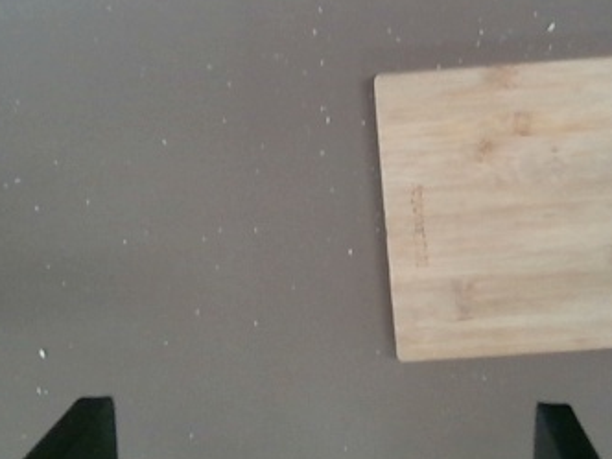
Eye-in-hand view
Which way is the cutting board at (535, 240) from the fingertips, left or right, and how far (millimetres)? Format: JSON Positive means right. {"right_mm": 139}
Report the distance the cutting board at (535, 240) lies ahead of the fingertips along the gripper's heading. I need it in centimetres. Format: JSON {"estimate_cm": 39.7}
